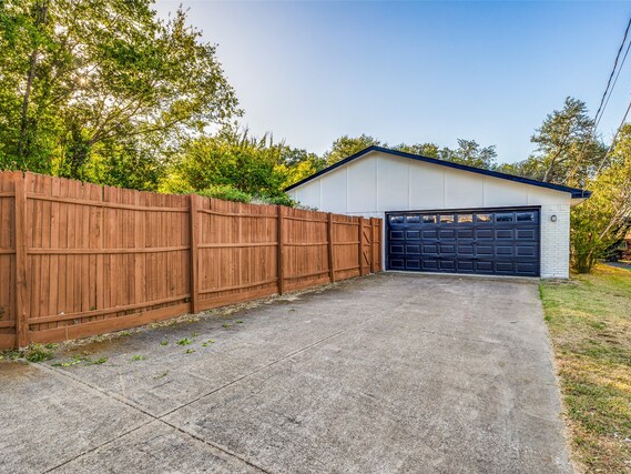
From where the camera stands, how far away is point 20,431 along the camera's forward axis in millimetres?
2106

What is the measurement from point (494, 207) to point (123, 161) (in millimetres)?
12559

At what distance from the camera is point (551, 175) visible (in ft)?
106

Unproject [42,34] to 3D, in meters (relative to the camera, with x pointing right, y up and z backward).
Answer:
(-5.53, 4.09, -6.57)

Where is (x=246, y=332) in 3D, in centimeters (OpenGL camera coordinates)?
(-96, -134, -457)

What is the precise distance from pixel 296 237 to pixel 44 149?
6.26 metres

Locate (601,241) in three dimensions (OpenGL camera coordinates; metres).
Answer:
(11.02, -0.17, -12.69)

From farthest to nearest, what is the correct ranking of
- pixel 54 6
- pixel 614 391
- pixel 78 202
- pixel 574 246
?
1. pixel 574 246
2. pixel 54 6
3. pixel 78 202
4. pixel 614 391

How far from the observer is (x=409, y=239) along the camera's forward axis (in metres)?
12.6

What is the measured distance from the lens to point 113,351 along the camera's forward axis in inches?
145

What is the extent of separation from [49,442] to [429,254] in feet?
38.7

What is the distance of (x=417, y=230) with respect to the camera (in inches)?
489

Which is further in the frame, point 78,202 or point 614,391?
point 78,202

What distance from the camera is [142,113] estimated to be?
1078 centimetres

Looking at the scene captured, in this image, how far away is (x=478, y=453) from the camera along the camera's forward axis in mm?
1970

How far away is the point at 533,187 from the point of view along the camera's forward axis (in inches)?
420

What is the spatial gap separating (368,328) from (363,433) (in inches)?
107

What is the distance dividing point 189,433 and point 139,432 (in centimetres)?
33

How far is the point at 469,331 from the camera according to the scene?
4.69 metres

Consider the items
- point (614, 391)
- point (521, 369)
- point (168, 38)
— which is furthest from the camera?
point (168, 38)

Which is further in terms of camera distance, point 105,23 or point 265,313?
point 105,23

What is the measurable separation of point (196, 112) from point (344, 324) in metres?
9.92

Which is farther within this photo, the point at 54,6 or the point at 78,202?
the point at 54,6
